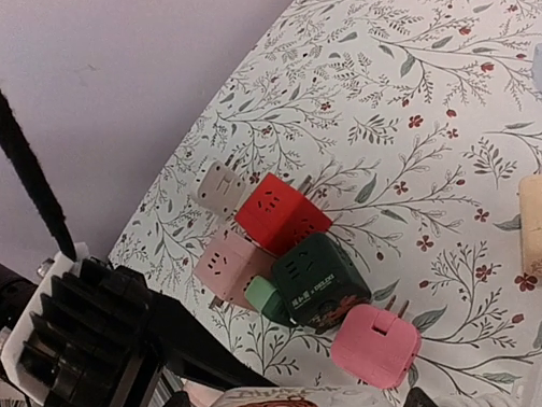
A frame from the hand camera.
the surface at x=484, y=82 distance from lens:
322 millimeters
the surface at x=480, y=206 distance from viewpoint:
274 millimeters
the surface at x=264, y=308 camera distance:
309 millimeters
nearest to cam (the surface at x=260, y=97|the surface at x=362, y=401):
the surface at x=362, y=401
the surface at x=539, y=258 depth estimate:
190 millimeters
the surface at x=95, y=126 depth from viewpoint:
575 millimeters
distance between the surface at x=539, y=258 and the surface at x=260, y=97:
448 millimeters
